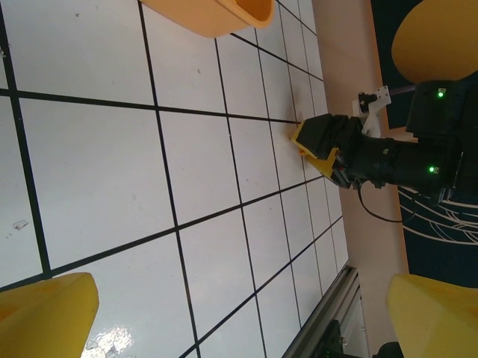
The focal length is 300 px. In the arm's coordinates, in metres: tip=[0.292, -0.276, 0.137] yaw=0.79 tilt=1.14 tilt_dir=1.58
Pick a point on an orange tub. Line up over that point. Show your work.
Orange tub: at (208, 18)
Spot straight below the gripper: (48, 273)
Offset right in the picture ≈ 0.078 m
Offset up in the picture ≈ 0.207 m
Picture right, in the arm's axes = (cos(yaw), sin(yaw)) = (cos(0.79), sin(0.79)) = (0.704, 0.710)
Picture up, in the arm's axes = (-sin(yaw), cos(yaw)) = (-0.710, 0.704)
Move = offset right × picture right + offset up × picture up = 0.078 × (0.704, 0.710) + 0.207 × (-0.710, 0.704) = (-0.092, 0.201) m
New position = tip + move = (0.292, -0.276) + (-0.092, 0.201) = (0.200, -0.075) m
Length of the move = √((-0.092)² + 0.201²) = 0.221 m
Already lined up (within 0.02 m)? 0.221 ≥ 0.02, so no
